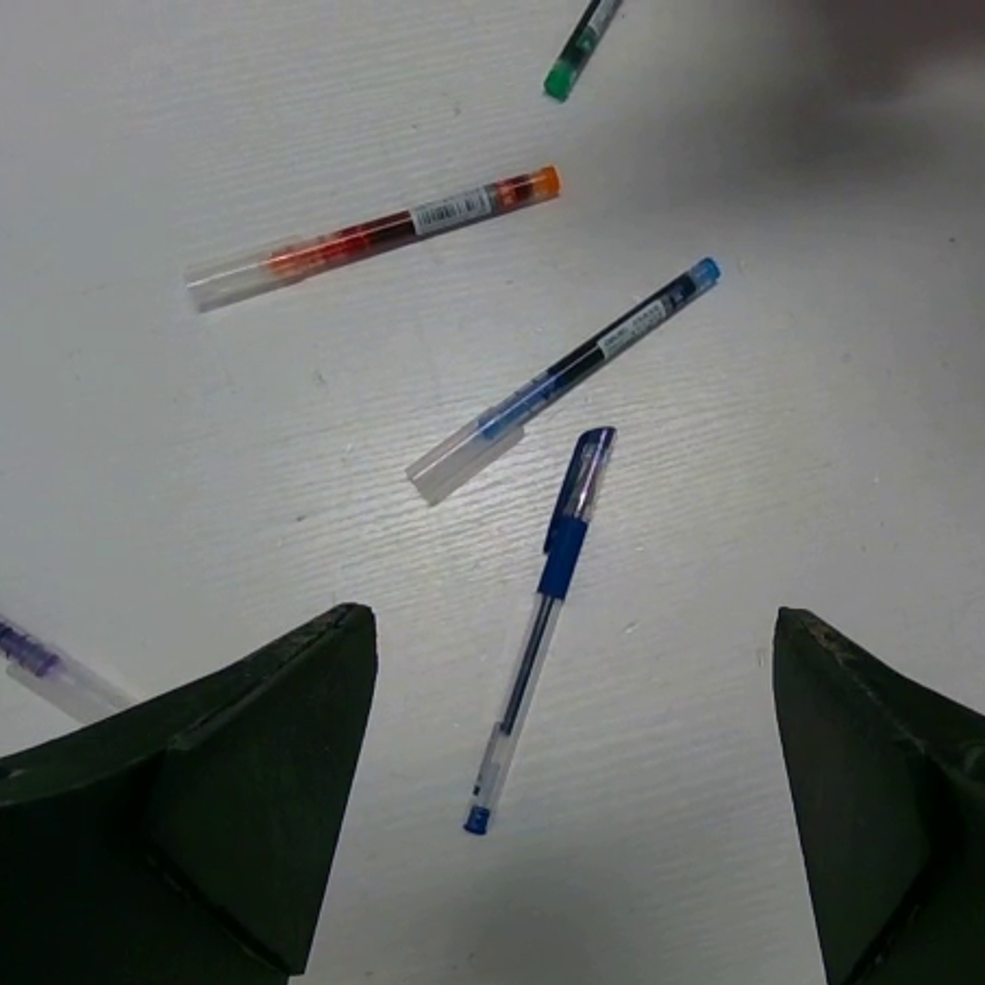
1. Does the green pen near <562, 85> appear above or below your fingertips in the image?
Above.
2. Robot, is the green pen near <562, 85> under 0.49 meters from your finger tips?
Yes.
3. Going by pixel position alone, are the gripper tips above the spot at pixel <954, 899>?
Yes.
